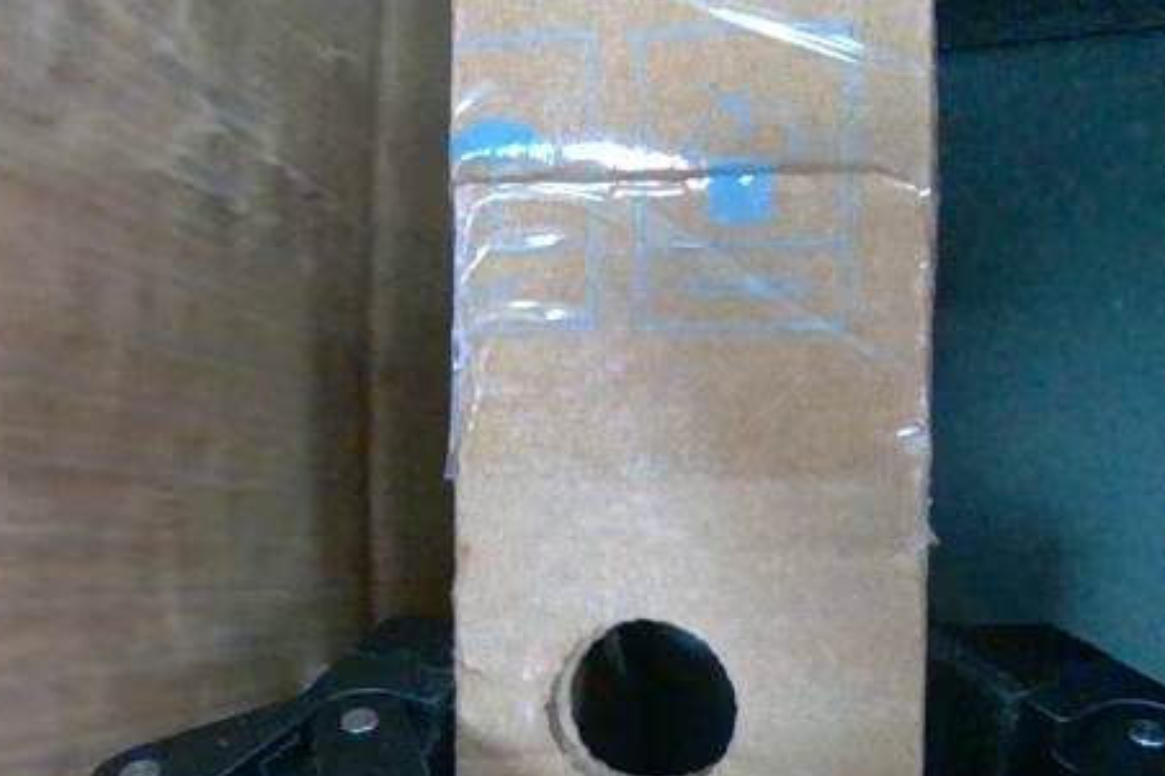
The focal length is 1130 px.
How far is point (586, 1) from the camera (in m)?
0.119
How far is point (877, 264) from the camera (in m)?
0.117
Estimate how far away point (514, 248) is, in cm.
12.2
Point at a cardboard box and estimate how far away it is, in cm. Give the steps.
Pixel: (692, 58)
Endpoints: (457, 494), (926, 494)
Apparent size = 926 - 457 = 469 px
Physical size ≈ 5.0 cm
Distance from the camera = focal length × physical size / apparent size = 1130 × 5.0 / 469 = 12.0 cm
